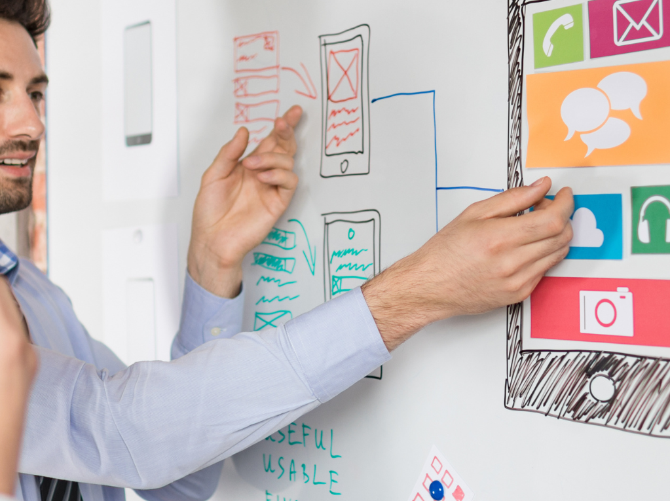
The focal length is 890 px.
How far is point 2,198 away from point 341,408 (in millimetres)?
679

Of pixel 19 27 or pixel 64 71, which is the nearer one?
pixel 19 27

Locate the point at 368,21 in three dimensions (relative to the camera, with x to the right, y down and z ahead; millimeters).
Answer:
(49, -351, 1381)

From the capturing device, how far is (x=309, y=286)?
147 centimetres

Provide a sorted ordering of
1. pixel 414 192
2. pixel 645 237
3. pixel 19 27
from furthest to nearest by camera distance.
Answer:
pixel 19 27, pixel 414 192, pixel 645 237

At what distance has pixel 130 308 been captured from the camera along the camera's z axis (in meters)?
1.85

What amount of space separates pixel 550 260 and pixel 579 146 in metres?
0.15

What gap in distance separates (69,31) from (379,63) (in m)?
0.96

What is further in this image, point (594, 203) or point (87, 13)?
point (87, 13)

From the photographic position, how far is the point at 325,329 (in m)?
1.16

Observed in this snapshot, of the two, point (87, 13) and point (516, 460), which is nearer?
point (516, 460)

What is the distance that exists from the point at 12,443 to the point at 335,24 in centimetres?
95

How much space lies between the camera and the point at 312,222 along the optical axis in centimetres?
147

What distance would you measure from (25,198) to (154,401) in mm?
553

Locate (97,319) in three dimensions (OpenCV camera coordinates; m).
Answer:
(-0.53, 0.15, 1.95)

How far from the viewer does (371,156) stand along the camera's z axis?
137 cm

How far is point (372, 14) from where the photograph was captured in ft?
4.51

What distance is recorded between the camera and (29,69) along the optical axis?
61.1 inches

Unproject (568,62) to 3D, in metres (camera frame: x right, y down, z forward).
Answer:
(0.28, -0.23, 1.14)

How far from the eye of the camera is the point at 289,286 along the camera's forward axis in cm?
150

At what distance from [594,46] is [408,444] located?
0.60 metres

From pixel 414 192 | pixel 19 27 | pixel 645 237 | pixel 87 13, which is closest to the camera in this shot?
pixel 645 237

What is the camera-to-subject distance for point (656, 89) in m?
1.07
